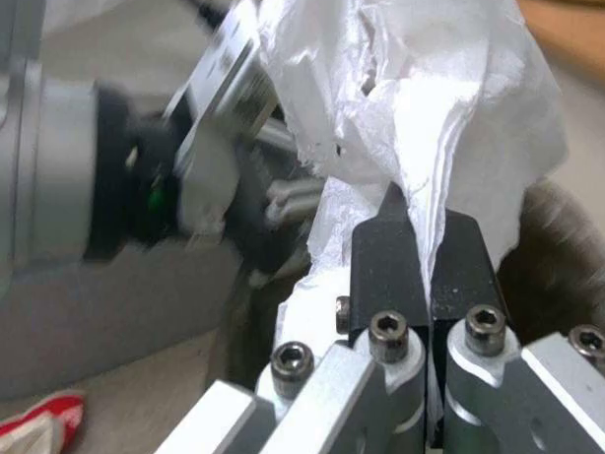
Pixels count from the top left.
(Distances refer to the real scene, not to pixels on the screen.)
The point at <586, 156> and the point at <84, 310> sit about 685 mm from each other.
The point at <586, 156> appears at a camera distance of 466 mm.
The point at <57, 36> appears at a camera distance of 630 mm.
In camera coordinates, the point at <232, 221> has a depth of 289 mm.
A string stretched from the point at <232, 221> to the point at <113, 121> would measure 75 mm.
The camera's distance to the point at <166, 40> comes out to 643 mm.
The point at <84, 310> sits 743 mm from the camera.
